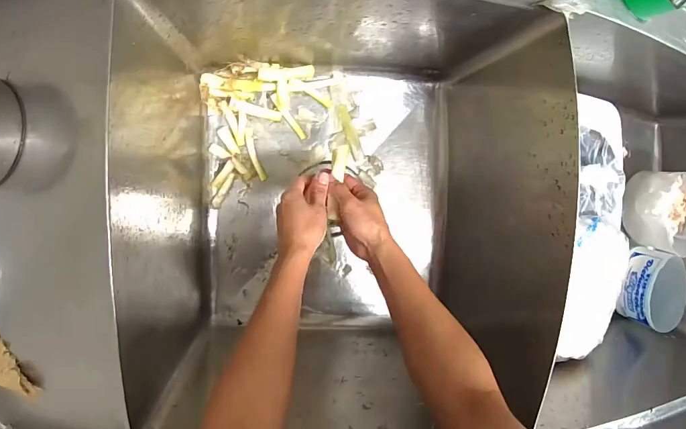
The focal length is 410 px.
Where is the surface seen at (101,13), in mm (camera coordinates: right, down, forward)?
(-190, -174, 270)

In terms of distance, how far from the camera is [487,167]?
543 millimetres

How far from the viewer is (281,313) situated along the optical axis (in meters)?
0.382

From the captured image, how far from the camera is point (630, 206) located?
697 millimetres

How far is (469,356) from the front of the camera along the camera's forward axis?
0.356 metres

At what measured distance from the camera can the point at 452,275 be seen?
65.4cm

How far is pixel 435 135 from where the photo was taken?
26.61 inches

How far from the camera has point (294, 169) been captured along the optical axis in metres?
0.670

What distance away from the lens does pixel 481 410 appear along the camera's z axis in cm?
31.9

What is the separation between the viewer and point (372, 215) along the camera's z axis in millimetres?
477

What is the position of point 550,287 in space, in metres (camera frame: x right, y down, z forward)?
(0.217, 0.069, 0.380)

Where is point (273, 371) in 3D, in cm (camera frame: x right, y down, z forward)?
(-5.8, 13.7, 33.8)
